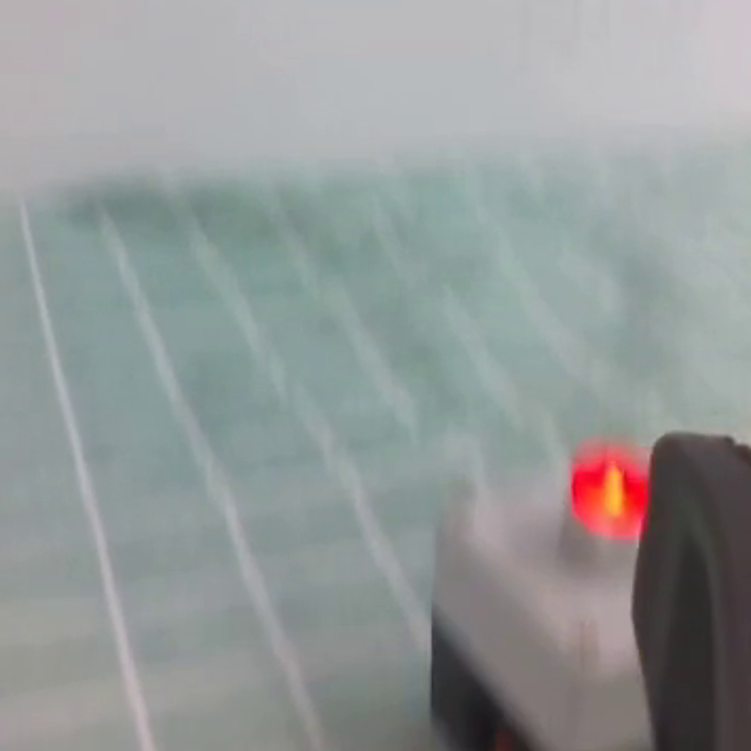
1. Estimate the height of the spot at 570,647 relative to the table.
6.6 centimetres
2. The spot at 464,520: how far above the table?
6.8 centimetres
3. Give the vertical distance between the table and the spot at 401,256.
0.0 centimetres
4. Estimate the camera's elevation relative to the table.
27.7 centimetres
